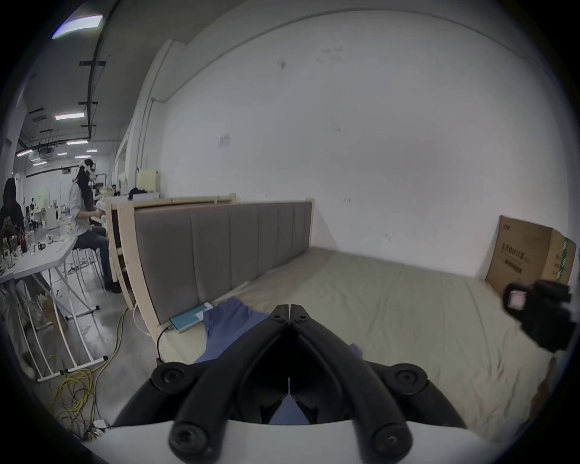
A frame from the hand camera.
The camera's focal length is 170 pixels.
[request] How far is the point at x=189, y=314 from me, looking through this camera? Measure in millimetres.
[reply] about 461 mm
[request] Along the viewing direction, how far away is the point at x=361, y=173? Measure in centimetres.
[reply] about 111.2 cm
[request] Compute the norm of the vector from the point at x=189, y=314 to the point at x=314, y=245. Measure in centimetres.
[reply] about 107.7 cm
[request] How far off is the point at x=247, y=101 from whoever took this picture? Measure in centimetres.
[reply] about 147.2 cm
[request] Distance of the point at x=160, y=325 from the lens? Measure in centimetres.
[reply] about 38.7 cm
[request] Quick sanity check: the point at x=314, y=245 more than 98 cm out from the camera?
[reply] yes
